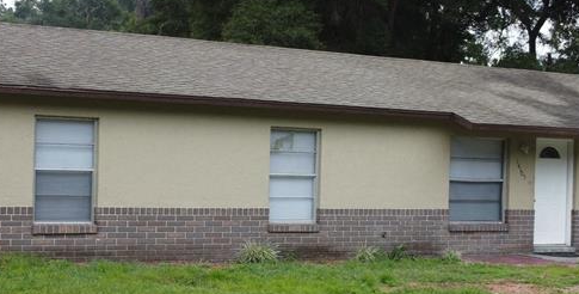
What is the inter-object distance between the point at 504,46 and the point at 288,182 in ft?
78.4

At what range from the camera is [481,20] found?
32592 millimetres

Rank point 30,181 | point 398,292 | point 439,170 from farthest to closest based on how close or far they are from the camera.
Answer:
point 439,170, point 30,181, point 398,292

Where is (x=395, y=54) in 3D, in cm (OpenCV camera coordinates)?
(402, -349, 3017)

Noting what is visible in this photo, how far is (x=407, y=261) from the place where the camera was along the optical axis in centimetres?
1268

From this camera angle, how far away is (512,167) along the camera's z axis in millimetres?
14241

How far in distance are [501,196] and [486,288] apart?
4813 millimetres

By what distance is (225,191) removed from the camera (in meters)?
12.4

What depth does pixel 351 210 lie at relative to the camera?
43.3ft

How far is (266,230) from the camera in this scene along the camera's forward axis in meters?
12.6

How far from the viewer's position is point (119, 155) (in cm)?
1179

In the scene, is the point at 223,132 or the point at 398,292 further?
the point at 223,132

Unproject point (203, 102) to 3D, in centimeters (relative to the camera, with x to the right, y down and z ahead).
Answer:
(-127, -66, 1186)

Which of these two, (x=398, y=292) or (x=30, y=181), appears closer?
(x=398, y=292)

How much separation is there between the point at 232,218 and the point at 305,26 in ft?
47.8

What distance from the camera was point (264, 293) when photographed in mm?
8950

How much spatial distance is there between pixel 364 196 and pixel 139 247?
3813 millimetres

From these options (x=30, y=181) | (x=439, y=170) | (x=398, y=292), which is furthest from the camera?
(x=439, y=170)

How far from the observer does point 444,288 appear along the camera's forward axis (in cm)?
969

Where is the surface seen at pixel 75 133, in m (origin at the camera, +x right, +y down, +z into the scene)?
(-3.11, -0.20, 11.72)

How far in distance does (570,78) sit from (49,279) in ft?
44.6

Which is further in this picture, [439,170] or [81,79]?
[439,170]

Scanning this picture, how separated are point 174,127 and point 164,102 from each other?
0.54 meters
